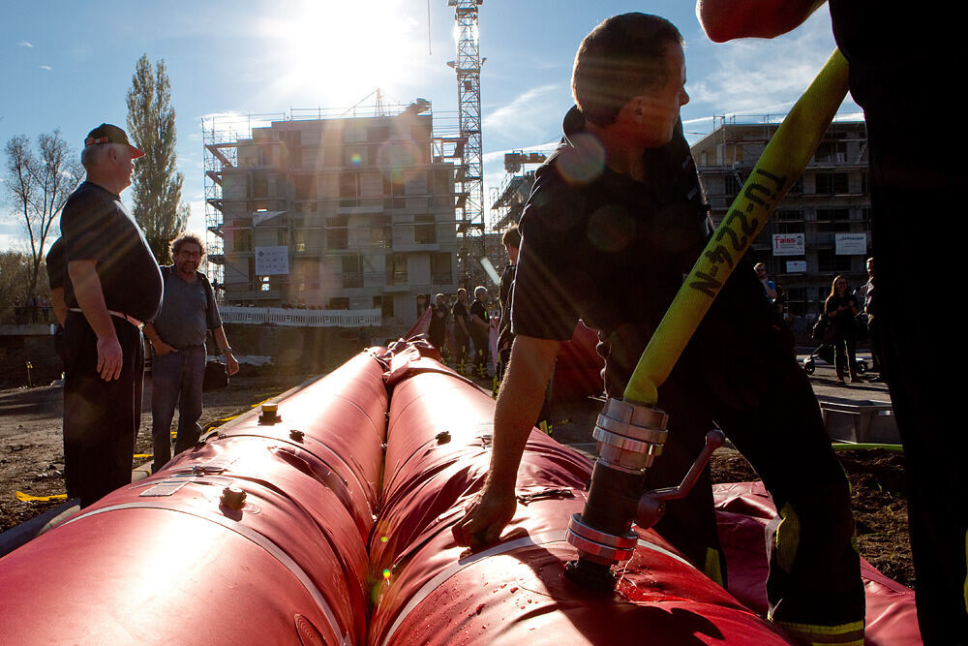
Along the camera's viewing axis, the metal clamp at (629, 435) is 105.5cm out.
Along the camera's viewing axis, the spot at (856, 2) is 87.3cm out.
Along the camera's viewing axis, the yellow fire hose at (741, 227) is 108.0cm out.
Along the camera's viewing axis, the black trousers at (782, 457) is 147.1cm out.
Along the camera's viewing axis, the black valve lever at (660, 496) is 109.4cm out.
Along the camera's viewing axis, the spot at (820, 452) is 146.0cm out.
